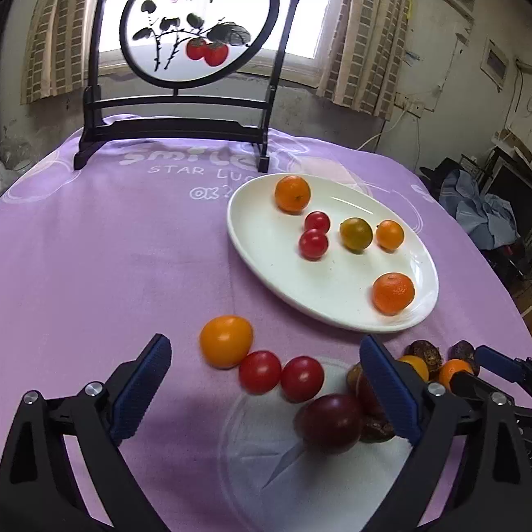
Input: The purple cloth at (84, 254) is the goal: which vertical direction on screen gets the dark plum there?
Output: up
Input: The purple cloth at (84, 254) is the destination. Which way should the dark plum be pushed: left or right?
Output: left
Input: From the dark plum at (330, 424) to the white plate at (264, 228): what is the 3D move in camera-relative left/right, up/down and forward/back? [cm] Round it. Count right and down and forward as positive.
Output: -4, -14, 16
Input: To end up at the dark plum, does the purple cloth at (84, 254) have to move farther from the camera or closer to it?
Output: closer
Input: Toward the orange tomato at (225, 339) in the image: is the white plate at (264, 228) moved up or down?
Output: down
